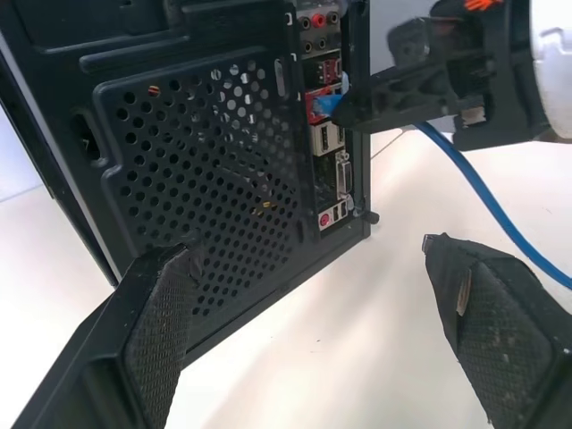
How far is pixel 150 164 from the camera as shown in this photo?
0.526 ft

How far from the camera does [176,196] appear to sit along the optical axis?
0.173m

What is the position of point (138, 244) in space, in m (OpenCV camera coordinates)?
(-0.071, 0.013, 0.168)

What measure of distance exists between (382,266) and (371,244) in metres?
0.029

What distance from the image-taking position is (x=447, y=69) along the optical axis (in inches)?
4.96

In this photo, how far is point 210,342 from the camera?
8.67 inches

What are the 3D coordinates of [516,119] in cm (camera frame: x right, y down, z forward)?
(8.0, -3.4, 12.1)

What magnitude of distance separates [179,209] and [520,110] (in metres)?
0.150

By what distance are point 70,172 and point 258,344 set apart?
146 mm

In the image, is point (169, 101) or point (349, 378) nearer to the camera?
point (169, 101)

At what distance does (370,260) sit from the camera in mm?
275

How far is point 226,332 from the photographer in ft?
0.742

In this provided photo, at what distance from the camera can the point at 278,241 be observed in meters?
0.233

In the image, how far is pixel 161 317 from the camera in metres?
0.071

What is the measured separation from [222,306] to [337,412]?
0.088 m

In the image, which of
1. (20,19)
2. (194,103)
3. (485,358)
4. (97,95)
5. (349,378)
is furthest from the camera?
(349,378)

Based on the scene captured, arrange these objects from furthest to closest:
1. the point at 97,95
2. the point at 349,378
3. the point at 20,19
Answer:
1. the point at 349,378
2. the point at 97,95
3. the point at 20,19

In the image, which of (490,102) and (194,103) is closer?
(490,102)

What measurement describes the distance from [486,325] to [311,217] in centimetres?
17.9

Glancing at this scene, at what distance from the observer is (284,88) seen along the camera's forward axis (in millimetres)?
195

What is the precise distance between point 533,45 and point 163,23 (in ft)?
0.444

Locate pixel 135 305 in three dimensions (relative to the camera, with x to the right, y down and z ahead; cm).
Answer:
(-2.8, 1.6, 6.5)

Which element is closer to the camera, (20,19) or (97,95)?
(20,19)
